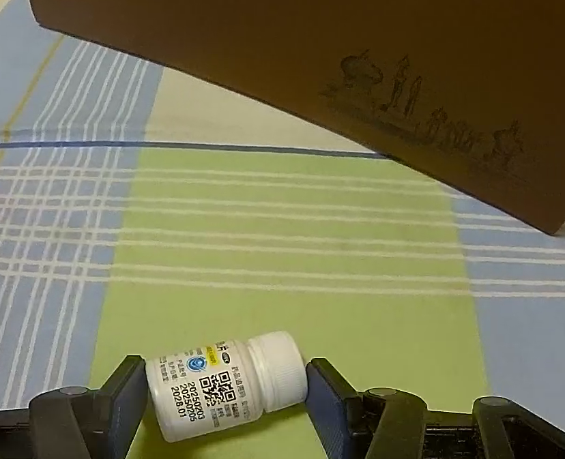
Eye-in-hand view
The distance between the camera and the surface at (x=526, y=228) comes out to 22.6 cm.
From the look of it, the surface at (x=94, y=78) is 26.8 cm from the camera.
For the surface at (x=158, y=180) versus the surface at (x=493, y=340), closer to the camera is the surface at (x=493, y=340).
The distance between the camera and the surface at (x=269, y=107) comes out to 26.0 cm.
The camera depth at the surface at (x=405, y=335) is 18.9 cm.
Measured from the camera, the surface at (x=548, y=161) is 19.7 cm away.
